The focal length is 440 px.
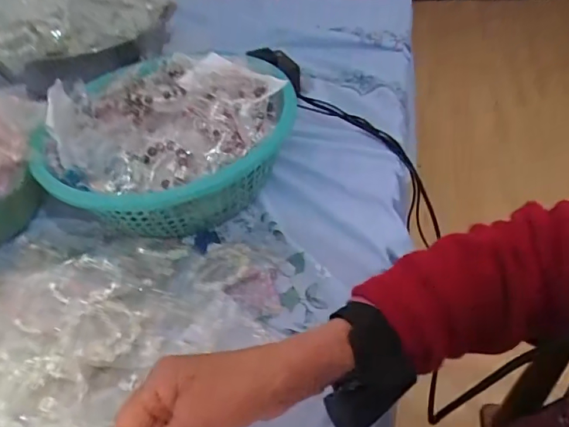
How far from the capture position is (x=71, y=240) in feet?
1.79

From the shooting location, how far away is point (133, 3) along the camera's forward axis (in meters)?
0.73

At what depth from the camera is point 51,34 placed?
2.051 feet

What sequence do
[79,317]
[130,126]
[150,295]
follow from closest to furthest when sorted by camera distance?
[79,317] → [150,295] → [130,126]

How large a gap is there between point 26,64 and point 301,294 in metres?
0.52

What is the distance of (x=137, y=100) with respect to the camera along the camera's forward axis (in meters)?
0.50

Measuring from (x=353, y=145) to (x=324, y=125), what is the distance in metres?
0.06

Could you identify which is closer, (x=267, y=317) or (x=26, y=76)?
(x=267, y=317)

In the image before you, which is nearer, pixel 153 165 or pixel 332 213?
pixel 153 165

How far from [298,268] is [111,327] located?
0.607 ft

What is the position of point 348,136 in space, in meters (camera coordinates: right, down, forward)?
(0.087, -0.106, 0.608)

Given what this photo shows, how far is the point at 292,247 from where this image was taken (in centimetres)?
47.0

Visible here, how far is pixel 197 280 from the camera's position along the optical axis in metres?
0.45

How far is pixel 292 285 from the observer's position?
0.45 m

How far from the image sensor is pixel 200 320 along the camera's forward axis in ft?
1.34

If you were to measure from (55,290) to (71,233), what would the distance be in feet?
0.54

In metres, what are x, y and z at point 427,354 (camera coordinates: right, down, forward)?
(0.100, 0.098, 0.311)

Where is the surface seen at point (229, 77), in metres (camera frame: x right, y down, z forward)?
(-0.068, -0.167, 0.543)

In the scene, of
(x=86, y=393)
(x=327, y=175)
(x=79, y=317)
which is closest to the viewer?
(x=86, y=393)

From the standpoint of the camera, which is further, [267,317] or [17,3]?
[17,3]

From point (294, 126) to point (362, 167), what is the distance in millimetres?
122

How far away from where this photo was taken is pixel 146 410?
27.8 centimetres

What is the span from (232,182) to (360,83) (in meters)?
0.36
